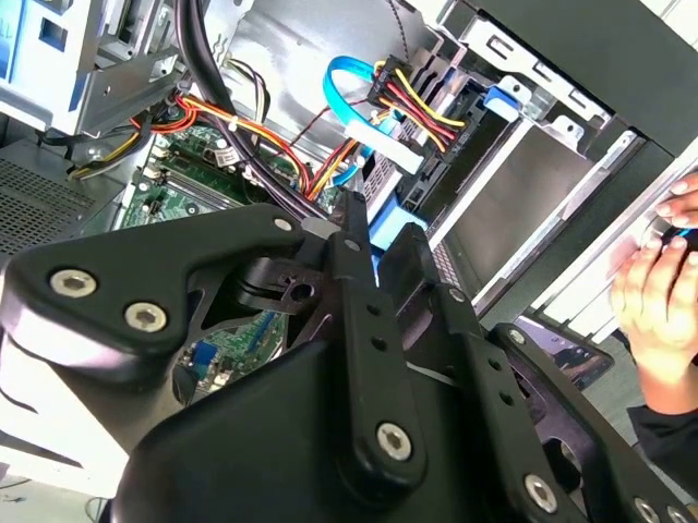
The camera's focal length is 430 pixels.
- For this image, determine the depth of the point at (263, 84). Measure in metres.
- 0.297 m
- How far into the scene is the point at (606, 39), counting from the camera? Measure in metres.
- 0.176 m
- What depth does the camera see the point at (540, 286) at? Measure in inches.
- 9.4 in
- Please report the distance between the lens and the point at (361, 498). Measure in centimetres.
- 6.1 cm
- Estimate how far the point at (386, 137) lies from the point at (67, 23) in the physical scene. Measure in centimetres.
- 13.5 cm
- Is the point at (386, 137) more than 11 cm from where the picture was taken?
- yep
